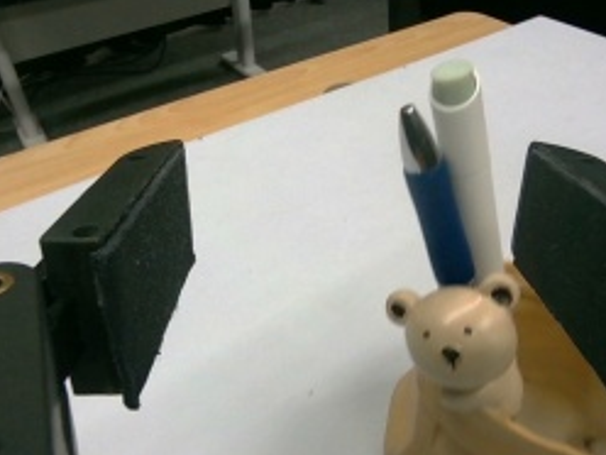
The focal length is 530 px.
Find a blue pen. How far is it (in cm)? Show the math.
Position in the image: (426, 172)
Endpoints: (413, 200), (451, 190)
Apparent size = sqrt((451 - 413)**2 + (200 - 190)**2) = 39 px
Physical size ~ 1.0 cm
Distance from the camera = focal length * physical size / apparent size = 530 * 1.0 / 39 = 13.6 cm
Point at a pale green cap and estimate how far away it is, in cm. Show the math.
Position in the image: (453, 74)
Endpoints: (454, 59), (454, 103)
Apparent size = 103 - 59 = 44 px
Physical size ~ 1.1 cm
Distance from the camera = focal length * physical size / apparent size = 530 * 1.1 / 44 = 13.2 cm
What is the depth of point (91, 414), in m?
0.222
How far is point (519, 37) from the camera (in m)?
0.514
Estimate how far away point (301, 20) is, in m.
2.229
